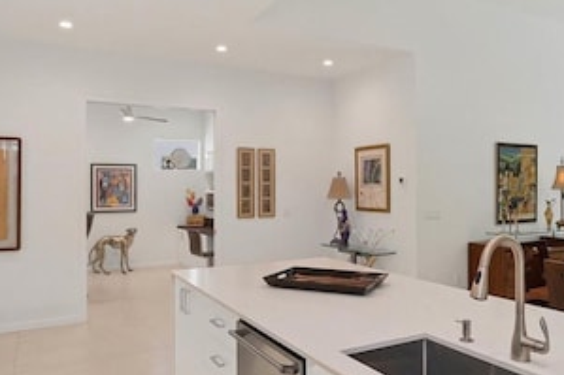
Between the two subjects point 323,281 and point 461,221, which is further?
point 461,221

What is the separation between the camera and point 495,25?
5615 millimetres

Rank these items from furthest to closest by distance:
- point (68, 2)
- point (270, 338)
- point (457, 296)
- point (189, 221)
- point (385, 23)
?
1. point (189, 221)
2. point (385, 23)
3. point (68, 2)
4. point (457, 296)
5. point (270, 338)

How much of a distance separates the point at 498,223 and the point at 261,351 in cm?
476

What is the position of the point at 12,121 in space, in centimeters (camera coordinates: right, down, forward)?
(-266, -66, 505)

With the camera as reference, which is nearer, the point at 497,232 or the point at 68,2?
the point at 68,2

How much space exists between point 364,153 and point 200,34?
2327 millimetres

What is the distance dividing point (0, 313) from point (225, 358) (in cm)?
375

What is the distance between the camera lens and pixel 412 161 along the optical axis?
512 centimetres

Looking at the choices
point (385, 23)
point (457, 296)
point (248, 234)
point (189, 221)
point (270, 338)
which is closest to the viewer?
point (270, 338)

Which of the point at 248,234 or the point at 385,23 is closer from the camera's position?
the point at 385,23

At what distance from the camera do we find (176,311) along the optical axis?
2.92 m

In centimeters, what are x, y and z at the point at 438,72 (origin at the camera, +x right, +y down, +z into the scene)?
(175, -127, 526)

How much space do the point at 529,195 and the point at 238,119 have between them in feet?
12.2

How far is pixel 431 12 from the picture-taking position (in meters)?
5.20

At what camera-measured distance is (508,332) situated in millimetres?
1601

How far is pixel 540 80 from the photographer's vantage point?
5.96 meters

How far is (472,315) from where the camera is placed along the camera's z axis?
1837 mm

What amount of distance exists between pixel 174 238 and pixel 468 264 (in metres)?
5.63

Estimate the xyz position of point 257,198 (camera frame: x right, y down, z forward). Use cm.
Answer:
(-28, 14, 616)

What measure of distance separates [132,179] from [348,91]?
14.9 ft

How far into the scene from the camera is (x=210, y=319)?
2.31 m

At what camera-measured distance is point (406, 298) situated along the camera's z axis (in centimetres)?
211
